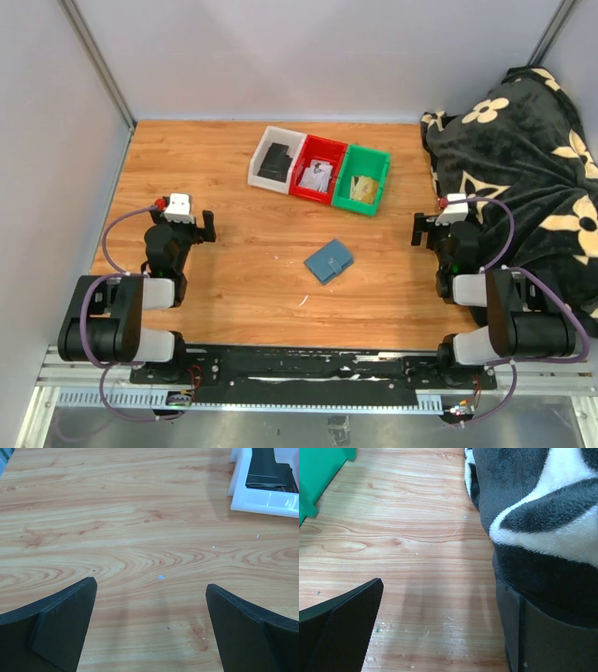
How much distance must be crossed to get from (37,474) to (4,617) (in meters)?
0.378

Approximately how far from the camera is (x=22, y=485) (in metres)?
0.362

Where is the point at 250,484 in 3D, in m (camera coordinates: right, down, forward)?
(0.151, -0.113, 0.300)

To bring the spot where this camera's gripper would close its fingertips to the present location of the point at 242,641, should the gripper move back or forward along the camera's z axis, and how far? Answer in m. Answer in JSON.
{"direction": "back", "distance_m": 0.057}

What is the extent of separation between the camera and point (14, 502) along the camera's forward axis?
1.107ft

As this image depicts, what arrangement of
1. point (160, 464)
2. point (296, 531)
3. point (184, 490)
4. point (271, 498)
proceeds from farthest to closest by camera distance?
point (160, 464), point (184, 490), point (296, 531), point (271, 498)

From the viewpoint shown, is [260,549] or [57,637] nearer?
[57,637]

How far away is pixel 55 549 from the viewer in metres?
0.280

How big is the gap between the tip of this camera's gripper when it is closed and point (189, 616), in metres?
0.094

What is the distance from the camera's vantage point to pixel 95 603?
235 millimetres

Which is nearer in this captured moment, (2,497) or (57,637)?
(57,637)

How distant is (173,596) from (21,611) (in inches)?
6.66

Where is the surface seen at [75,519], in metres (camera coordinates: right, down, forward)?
(-0.113, -0.062, 0.309)

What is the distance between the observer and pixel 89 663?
201 mm

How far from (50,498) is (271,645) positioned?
0.364 meters

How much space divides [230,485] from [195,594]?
18.1 cm

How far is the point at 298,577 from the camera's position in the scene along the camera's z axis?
237 mm

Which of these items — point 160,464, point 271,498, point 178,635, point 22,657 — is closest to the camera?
point 22,657

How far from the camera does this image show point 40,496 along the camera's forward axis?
0.343m

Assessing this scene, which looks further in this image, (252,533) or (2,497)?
(2,497)

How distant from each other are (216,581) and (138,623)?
0.341 ft

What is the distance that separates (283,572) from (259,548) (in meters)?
0.041

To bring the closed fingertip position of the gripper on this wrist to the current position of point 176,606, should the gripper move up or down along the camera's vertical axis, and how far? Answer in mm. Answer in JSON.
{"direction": "down", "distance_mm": 33}

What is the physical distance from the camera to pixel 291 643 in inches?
2.40

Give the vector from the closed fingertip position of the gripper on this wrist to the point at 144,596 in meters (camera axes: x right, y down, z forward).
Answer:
(-0.004, 0.023, 0.087)

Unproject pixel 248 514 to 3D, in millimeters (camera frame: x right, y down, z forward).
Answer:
(146, -67, 295)

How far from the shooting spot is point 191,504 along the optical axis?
1.023ft
